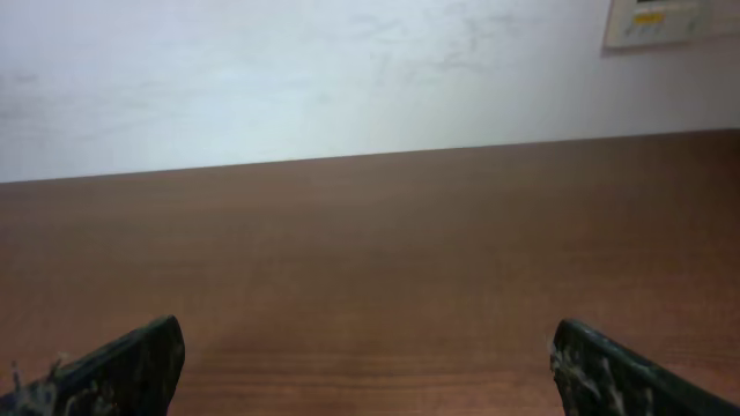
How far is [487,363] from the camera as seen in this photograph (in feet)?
0.917

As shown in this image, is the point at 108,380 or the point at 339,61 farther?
the point at 339,61

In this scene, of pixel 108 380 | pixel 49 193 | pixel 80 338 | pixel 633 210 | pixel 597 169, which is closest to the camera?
pixel 108 380

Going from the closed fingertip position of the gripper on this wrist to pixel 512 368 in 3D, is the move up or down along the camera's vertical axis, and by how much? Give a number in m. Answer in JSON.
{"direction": "down", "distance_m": 0.084}

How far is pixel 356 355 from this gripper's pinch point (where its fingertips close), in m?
0.217

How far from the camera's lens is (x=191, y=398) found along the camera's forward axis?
27.6 cm

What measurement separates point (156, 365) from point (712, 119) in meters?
0.794

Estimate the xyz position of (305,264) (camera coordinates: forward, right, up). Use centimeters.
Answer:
(40.0, -6.5, -6.1)

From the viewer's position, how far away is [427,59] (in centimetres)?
55.2

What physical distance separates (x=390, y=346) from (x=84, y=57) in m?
0.616

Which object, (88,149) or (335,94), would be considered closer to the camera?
(335,94)

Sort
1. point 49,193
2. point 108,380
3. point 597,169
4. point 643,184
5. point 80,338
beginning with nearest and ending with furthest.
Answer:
point 108,380, point 80,338, point 643,184, point 597,169, point 49,193

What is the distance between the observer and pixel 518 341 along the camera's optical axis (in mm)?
293

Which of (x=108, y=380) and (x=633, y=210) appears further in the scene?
(x=633, y=210)

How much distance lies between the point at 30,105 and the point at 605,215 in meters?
0.854

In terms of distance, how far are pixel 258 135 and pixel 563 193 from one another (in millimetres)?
464

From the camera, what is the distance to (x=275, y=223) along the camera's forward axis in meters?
0.474

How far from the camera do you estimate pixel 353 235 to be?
1.435 feet

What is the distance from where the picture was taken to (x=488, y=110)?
588mm

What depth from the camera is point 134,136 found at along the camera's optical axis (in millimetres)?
624

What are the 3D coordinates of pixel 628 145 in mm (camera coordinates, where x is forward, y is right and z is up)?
(581, 409, 96)

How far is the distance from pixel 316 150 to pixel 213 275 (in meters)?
0.297

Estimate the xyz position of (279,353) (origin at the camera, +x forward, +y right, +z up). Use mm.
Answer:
(304, -71, -119)

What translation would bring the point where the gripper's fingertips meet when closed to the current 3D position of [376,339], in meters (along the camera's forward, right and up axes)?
(0.212, 0.008, -0.074)

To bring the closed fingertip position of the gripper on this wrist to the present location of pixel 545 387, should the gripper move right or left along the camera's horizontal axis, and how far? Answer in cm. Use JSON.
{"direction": "right", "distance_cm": 12.4}

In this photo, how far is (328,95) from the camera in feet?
1.912

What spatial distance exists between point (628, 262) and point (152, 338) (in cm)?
40.7
